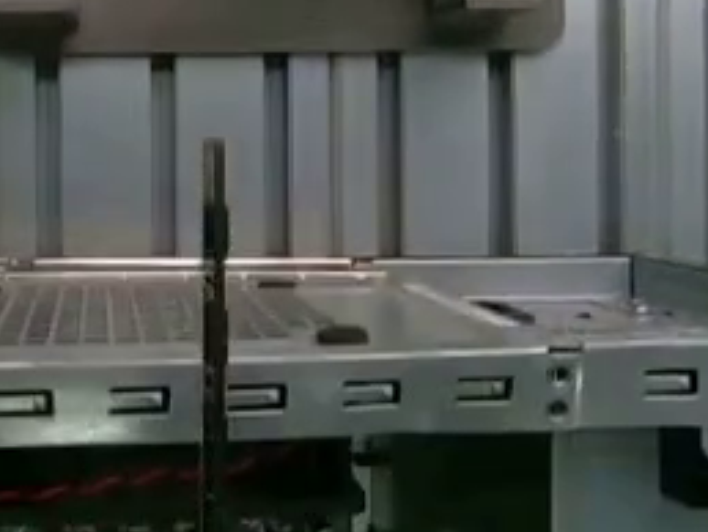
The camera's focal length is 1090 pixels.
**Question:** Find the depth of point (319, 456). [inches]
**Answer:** I'd estimate 9.2 inches.

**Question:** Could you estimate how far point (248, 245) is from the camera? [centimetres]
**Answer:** Close to 37.6 centimetres.

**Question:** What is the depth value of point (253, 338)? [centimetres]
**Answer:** 23.1 centimetres, roughly.

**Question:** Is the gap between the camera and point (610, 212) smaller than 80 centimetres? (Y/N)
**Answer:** Y

